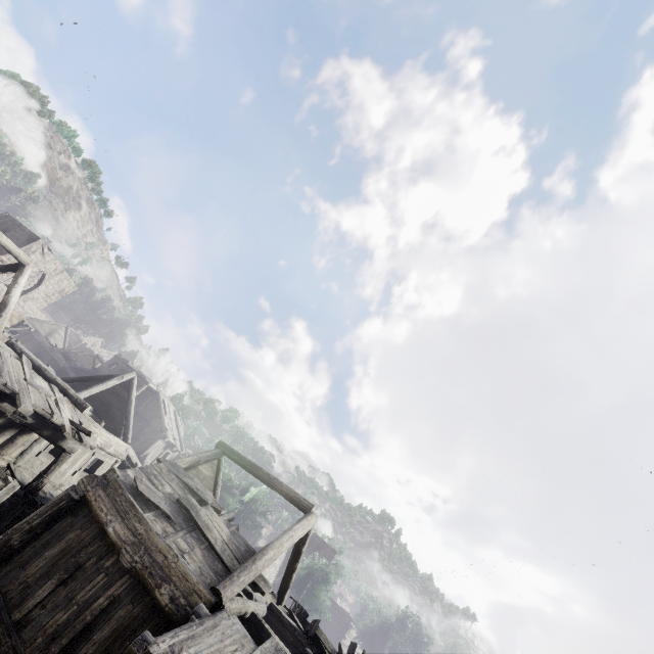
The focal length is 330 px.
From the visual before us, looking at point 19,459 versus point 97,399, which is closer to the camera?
point 19,459

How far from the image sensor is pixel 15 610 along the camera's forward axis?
710 centimetres

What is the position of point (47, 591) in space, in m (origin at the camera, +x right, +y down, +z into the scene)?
(-6.26, 5.92, 7.33)

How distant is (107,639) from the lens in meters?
6.84

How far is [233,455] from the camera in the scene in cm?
1372

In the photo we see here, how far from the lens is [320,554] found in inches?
1791

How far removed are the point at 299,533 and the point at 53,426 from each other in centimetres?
1078

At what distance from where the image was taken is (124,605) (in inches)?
283

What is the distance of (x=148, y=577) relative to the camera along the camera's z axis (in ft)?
24.3

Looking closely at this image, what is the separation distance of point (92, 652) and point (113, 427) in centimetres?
1538

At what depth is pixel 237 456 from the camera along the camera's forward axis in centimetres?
1366

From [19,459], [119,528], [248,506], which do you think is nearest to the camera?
[119,528]

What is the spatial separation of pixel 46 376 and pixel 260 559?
542 inches

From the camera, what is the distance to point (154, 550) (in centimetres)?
787

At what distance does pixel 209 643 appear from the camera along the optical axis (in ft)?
19.2

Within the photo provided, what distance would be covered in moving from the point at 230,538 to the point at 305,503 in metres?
3.42

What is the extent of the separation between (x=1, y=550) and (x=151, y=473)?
340 centimetres

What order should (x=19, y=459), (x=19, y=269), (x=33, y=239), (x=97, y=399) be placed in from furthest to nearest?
(x=33, y=239) → (x=97, y=399) → (x=19, y=269) → (x=19, y=459)

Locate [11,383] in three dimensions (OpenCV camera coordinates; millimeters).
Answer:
(-11057, 1989, 11469)

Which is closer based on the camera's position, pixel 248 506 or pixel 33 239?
pixel 33 239

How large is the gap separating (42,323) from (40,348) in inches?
367

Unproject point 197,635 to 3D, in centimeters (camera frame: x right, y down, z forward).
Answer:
(-231, 550, 584)
